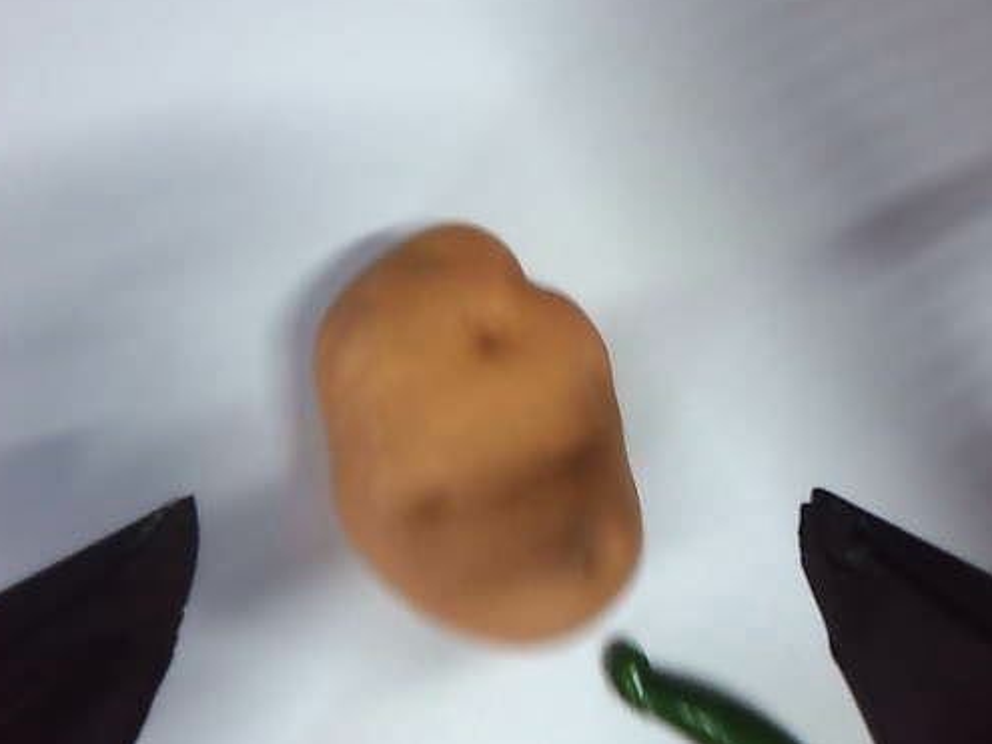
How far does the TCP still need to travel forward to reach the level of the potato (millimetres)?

About 46 millimeters.

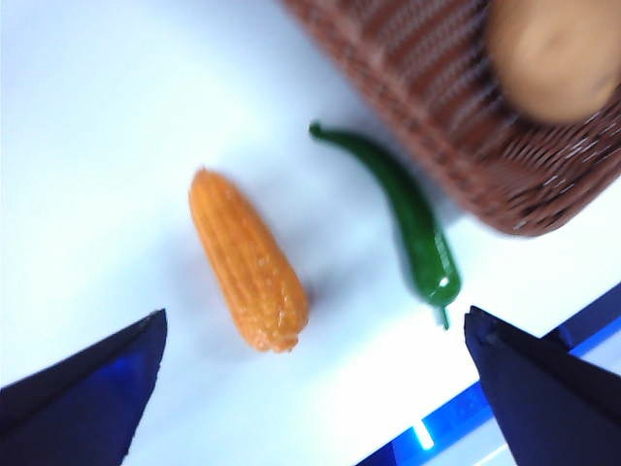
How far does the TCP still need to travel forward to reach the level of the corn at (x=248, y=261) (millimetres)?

About 145 millimeters.

